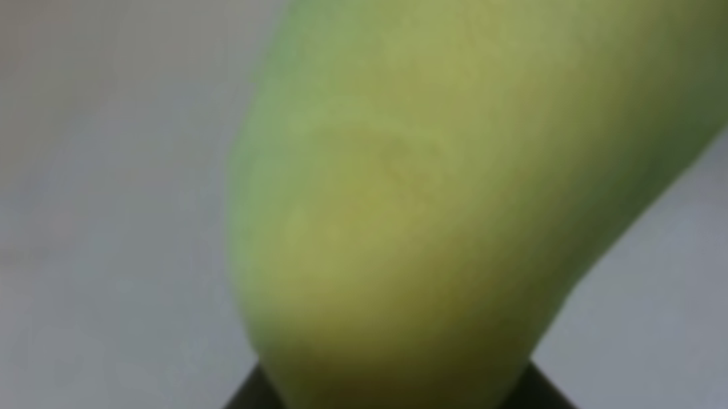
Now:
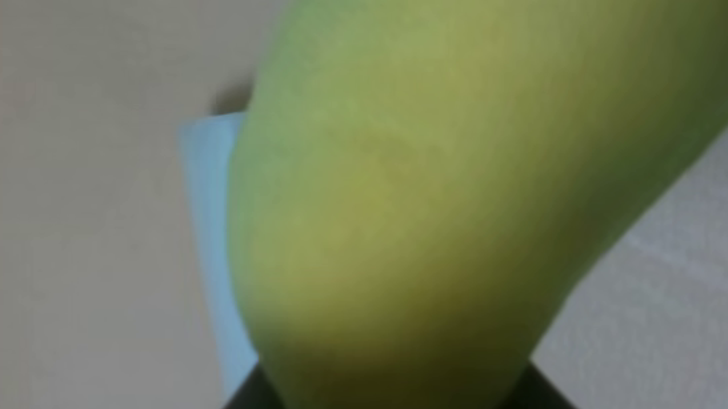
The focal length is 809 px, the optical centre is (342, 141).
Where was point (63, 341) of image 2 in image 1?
[236, 16]
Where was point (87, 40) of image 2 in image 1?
out of view
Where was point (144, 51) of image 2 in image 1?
out of view
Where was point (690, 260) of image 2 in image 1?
out of view
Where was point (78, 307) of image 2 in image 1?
out of view
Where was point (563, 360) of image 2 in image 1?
out of view
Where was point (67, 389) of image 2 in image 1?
[225, 67]
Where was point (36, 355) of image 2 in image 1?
[203, 21]
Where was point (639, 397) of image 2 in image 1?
out of view
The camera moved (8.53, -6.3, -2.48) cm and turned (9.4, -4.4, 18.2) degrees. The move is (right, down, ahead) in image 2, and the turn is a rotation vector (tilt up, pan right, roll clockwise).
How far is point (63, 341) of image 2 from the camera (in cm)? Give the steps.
Same point in image 1: (236, 16)
Lens distortion: small
Corrected for the turn = (236, 16) rotated by (-9.4, 4.4, -18.2) degrees = (286, 177)
Shift in x = 286 - 63 = 223 px
Pixels from centre = 286 - 342 = -56 px
Depth = (focal length * move right - pixels from centre * move ahead) / shift = (809 * 8.53 - (-56) * (-2.48)) / 223 = (6900.77 - 138.88) / 223 = 6761.89 / 223 = 30.3 cm
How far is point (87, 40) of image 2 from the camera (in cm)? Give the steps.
Same point in image 1: out of view, so can't triangulate
Depth ~ 30.4 cm
